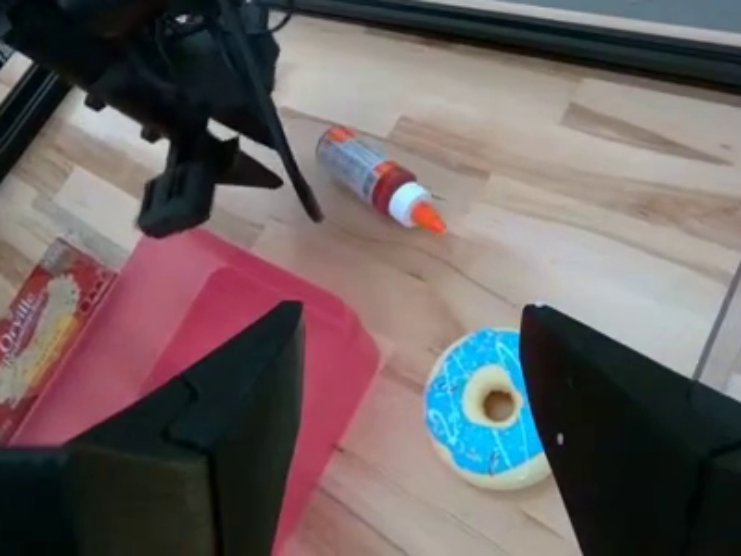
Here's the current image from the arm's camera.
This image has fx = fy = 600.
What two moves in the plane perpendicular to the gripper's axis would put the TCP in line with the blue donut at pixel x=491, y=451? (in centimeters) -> right by 6 / down by 16
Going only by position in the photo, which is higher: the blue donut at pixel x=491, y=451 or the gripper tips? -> the gripper tips
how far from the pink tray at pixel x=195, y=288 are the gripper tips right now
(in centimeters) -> 38
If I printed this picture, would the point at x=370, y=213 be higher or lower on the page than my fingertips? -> higher
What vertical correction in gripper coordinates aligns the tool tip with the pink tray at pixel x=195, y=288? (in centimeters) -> down by 15
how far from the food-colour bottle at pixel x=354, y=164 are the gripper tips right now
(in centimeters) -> 32
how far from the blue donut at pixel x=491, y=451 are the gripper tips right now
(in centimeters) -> 22
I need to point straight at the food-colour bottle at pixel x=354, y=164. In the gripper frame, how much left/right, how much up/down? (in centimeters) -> left by 2 / down by 5
